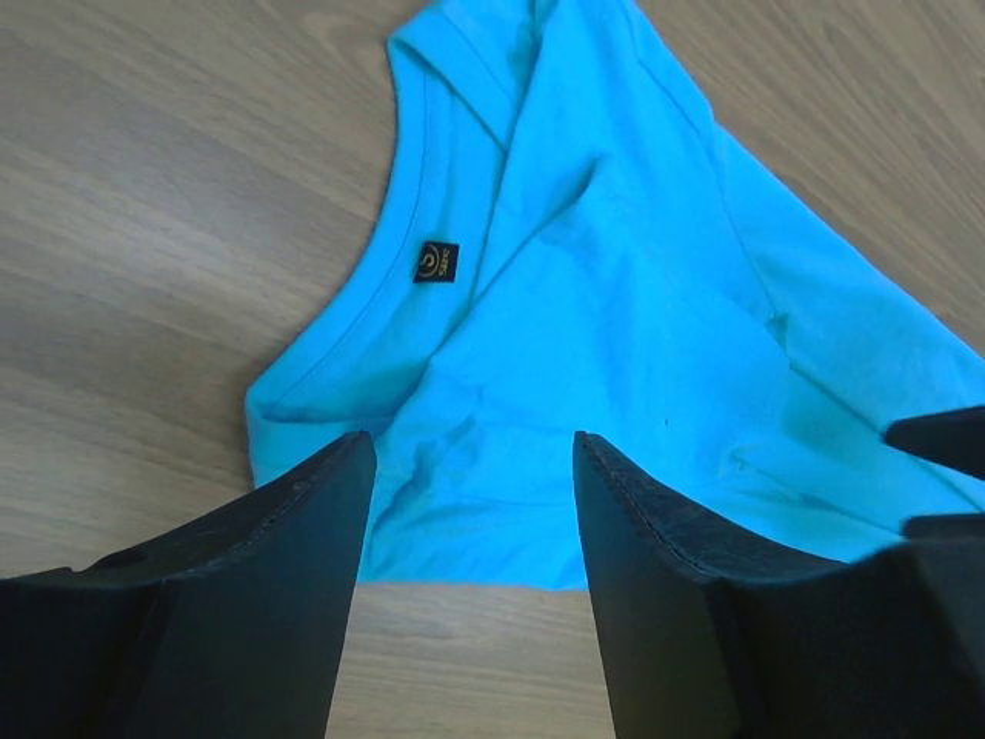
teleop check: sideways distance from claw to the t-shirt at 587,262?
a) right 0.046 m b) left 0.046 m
a)
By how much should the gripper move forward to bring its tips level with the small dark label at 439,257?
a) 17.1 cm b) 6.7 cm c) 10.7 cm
c)
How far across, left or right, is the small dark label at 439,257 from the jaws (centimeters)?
Left 1.7 cm
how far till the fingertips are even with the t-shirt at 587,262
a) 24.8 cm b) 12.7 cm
b)
